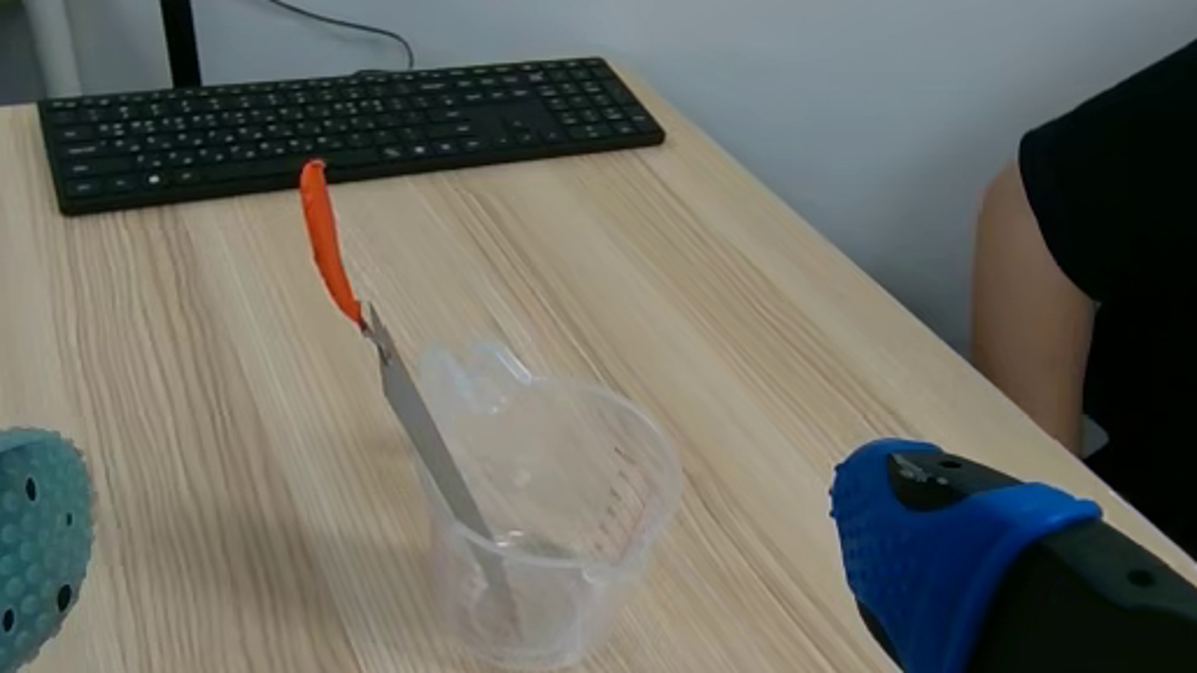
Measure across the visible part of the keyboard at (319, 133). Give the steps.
Real span: about 41.2 cm
Opposite edges: (47, 159), (643, 104)
Span in pixels = sqrt((643 - 47)^2 + (159 - 104)^2) = 599 px
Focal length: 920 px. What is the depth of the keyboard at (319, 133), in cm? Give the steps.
Distance from the camera = focal length * real span / span in pixels = 920 * 41.2 / 599 = 63.3 cm
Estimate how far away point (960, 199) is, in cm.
78.0
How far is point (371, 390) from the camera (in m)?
0.46
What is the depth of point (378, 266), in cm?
53.5
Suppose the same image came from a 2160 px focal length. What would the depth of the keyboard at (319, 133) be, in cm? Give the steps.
Distance from the camera = focal length * real span / span in pixels = 2160 * 41.2 / 599 = 148.6 cm
